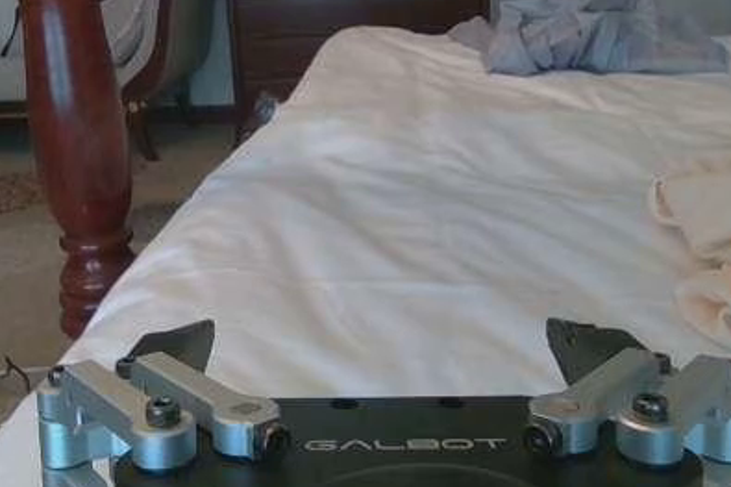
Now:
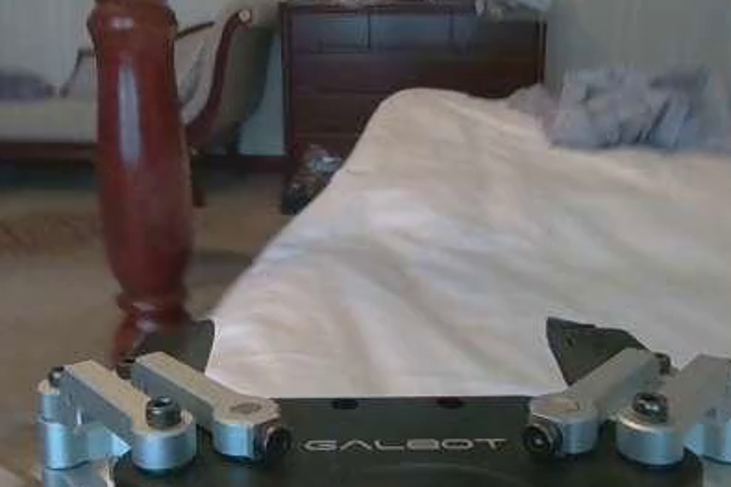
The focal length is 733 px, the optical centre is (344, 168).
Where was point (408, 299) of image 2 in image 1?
[337, 216]
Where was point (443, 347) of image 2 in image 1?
[368, 256]
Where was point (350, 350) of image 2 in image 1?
[278, 264]
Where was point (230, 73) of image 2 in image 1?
[174, 22]
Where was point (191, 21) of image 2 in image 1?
out of view
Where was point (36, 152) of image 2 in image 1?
out of view
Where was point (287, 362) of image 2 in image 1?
[216, 277]
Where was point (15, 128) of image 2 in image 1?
out of view
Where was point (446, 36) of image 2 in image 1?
out of view
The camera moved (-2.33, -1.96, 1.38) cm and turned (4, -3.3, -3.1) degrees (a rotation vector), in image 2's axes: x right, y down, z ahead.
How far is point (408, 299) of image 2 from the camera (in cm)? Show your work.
Match in image 1: (337, 216)
Lens distortion: small
With the camera's turn undone = (337, 216) rotated by (-4, 3.3, 3.1) degrees = (375, 268)
Disparity in x = 375 − 408 = -33 px
Pixels from centre = 375 − 344 = 31 px
Depth = (focal length × move right − pixels from centre × move ahead) ÷ disparity = (733 × (-2.33) − 31 × 1.38) ÷ (-33) = (-1707.89 − 42.78) ÷ (-33) = -1750.67 ÷ (-33) = 53.1 cm
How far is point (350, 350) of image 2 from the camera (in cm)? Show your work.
Match in image 1: (278, 264)
Lens distortion: small
With the camera's turn undone = (278, 264) rotated by (-4, 3.3, 3.1) degrees = (313, 314)
Disparity in x = 313 − 350 = -37 px
Pixels from centre = 313 − 344 = -31 px
Depth = (focal length × move right − pixels from centre × move ahead) ÷ disparity = (733 × (-2.33) − (-31) × 1.38) ÷ (-37) = (-1707.89 − (-42.78)) ÷ (-37) = -1665.11 ÷ (-37) = 45.0 cm
